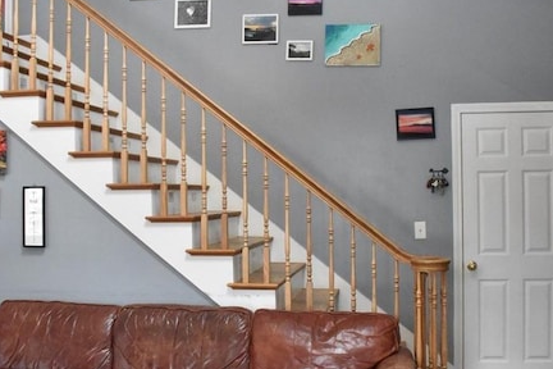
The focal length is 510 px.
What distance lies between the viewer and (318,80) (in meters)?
3.80

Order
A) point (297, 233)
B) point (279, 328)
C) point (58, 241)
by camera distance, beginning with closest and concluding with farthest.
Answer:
point (279, 328) < point (58, 241) < point (297, 233)

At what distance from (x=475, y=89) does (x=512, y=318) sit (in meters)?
1.66

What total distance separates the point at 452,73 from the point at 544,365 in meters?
2.18

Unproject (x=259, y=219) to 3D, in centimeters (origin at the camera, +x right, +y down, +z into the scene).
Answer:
(-13, 27, 388)

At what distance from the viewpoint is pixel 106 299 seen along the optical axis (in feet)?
10.2

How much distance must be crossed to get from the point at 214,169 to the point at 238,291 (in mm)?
1295

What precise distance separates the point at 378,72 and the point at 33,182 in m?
2.41

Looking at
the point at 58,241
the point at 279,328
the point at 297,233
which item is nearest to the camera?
the point at 279,328

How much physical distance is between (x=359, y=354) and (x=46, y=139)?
2168 mm

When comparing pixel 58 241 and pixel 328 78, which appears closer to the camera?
pixel 58 241

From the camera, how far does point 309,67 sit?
150 inches

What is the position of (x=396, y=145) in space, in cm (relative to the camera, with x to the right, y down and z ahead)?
(87, -28, 369)

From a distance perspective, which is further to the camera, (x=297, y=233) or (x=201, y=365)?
(x=297, y=233)

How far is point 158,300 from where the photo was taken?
9.92 feet

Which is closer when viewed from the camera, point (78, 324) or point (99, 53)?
point (78, 324)

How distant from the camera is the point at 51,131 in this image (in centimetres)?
310

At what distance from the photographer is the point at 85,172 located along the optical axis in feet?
10.1

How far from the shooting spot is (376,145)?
372 cm

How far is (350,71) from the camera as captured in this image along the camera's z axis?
376 cm

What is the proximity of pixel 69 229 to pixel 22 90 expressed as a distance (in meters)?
0.87

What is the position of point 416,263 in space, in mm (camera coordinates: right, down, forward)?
(748, 419, 2674)

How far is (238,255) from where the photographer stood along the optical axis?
9.62ft
